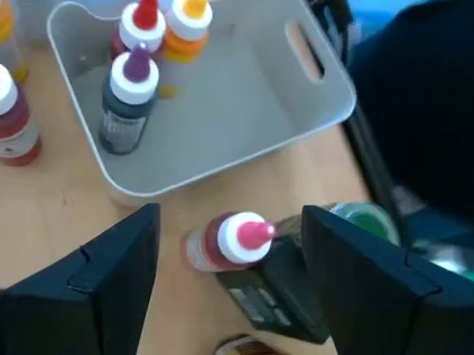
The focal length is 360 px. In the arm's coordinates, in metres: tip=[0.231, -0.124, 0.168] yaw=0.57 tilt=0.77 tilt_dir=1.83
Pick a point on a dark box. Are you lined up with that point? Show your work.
Dark box: pixel (277, 289)
Where the gripper would land, going straight down: (142, 268)
Offset right in the image ≈ 0.067 m
Offset up in the image ≈ -0.017 m
Image right, in the arm's axes = (cos(yaw), sin(yaw)) = (cos(0.57), sin(0.57)) = (0.842, 0.540)
Image up, in the arm's axes = (-sin(yaw), cos(yaw)) = (-0.540, 0.842)
Move = offset right · image right + offset up · image up = 0.067 · (0.842, 0.540) + (-0.017) · (-0.540, 0.842) = (0.066, 0.022) m
New position = tip + move = (0.231, -0.124) + (0.066, 0.022) = (0.297, -0.102) m
Length of the move = √(0.066² + 0.022²) = 0.070 m
Lined up (within 0.02 m)? 0.070 ≥ 0.02, so no
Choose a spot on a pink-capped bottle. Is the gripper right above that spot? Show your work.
Pink-capped bottle: pixel (238, 242)
Where the gripper would land, going straight down: (142, 268)
Offset right in the image ≈ 0.038 m
Offset up in the image ≈ 0.007 m
Image right, in the arm's axes = (cos(yaw), sin(yaw)) = (cos(0.57), sin(0.57)) = (0.842, 0.540)
Image up, in the arm's axes = (-sin(yaw), cos(yaw)) = (-0.540, 0.842)
Move = offset right · image right + offset up · image up = 0.038 · (0.842, 0.540) + 0.007 · (-0.540, 0.842) = (0.028, 0.026) m
New position = tip + move = (0.231, -0.124) + (0.028, 0.026) = (0.259, -0.098) m
Length of the move = √(0.028² + 0.026²) = 0.038 m
Lined up (within 0.02 m)? 0.038 ≥ 0.02, so no
